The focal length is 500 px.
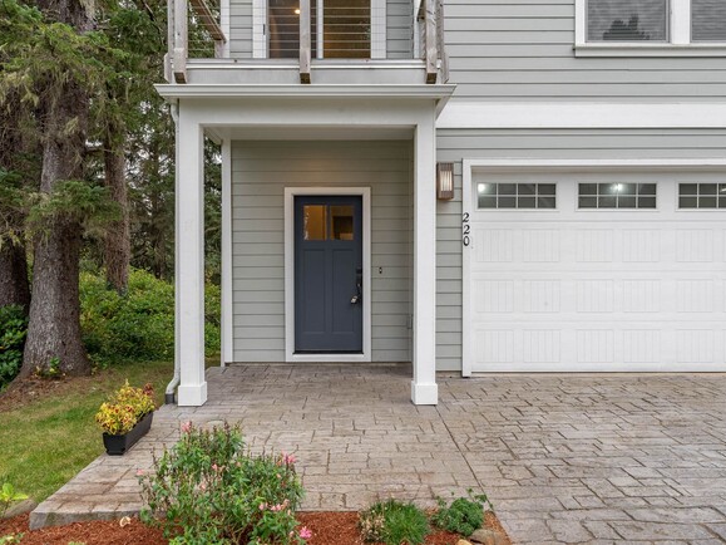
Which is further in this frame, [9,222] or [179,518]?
[9,222]

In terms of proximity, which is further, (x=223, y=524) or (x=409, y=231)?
(x=409, y=231)

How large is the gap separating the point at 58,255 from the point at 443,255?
443 centimetres

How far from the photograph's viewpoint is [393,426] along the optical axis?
3.95 m

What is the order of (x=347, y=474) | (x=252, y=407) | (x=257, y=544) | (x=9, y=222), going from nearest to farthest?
1. (x=257, y=544)
2. (x=347, y=474)
3. (x=252, y=407)
4. (x=9, y=222)

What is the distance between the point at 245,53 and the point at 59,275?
3.40m

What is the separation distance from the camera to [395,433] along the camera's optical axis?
12.4 ft

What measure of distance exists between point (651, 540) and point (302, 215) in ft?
15.6

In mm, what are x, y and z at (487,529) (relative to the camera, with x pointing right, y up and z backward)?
(599, -1237, -2433)

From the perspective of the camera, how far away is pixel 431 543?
7.62ft

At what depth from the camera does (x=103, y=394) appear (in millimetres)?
5224

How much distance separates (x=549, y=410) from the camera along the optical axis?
4.42m

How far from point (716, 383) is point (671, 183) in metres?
2.20

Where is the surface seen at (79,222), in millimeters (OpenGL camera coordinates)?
(-3155, 551, -5562)

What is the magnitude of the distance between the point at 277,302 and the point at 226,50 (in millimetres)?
3037

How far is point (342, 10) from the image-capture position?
244 inches

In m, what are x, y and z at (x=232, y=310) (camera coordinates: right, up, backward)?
(-1.57, -0.46, -6.05)

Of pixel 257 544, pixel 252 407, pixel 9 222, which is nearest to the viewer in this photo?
pixel 257 544

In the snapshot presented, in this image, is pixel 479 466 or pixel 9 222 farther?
pixel 9 222

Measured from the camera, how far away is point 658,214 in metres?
5.70

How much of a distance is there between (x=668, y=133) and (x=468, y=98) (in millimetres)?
2226

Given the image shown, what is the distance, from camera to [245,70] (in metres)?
4.40

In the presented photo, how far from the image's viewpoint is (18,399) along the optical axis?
5.20 metres
